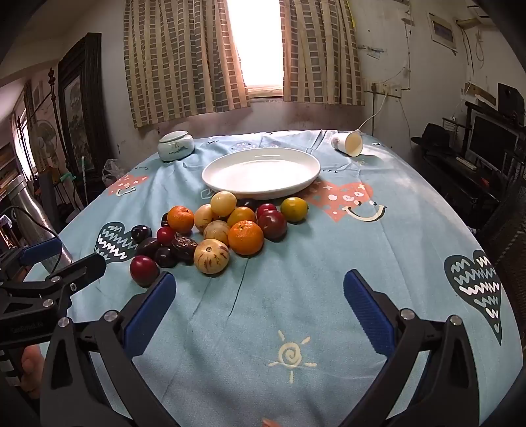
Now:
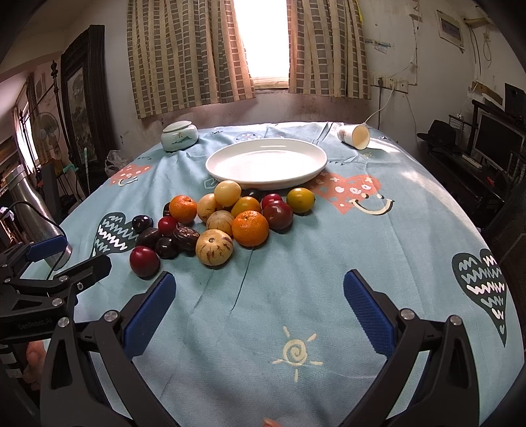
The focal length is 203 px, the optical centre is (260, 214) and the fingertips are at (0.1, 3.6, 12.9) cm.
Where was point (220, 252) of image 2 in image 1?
[217, 261]
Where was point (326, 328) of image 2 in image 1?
[319, 331]
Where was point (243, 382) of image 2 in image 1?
[240, 383]
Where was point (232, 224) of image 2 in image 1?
[228, 234]
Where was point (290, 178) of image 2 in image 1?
[284, 188]
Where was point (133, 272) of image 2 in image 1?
[134, 281]
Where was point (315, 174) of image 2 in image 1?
[309, 183]
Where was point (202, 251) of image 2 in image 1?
[199, 260]
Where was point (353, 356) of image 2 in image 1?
[347, 358]
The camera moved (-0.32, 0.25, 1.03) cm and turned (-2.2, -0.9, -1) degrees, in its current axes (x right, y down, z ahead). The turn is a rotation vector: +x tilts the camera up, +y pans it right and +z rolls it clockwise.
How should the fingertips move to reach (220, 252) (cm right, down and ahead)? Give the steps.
Same point in image 1: (217, 261)
Lens distortion: small
Without the rotation = (217, 261) rotated by (2.2, 0.9, 1) degrees = (220, 252)
Shift in x = 220 - 220 = 0 px, too small to triangulate
Depth: about 22.3 cm
Right of the camera: about -4.5 cm
Down from the camera: about 4.3 cm
From the fingertips = (right, down, depth) - fingertips = (-4.5, 4.3, 22.3) - (0.1, 3.6, 12.9) = (-4.6, 0.7, 9.4) cm
If I closed now, would that point be between the fingertips? no
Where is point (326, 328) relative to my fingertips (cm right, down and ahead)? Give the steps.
Same point in image 1: (319, 331)
Lens distortion: too large to triangulate
Depth: about 15.7 cm
Right of the camera: about 6.0 cm
Down from the camera: about 10.4 cm
From the fingertips = (right, down, depth) - fingertips = (6.0, 10.4, 15.7) - (0.1, 3.6, 12.9) = (5.9, 6.8, 2.8) cm
If I closed now, would that point be between the fingertips? no
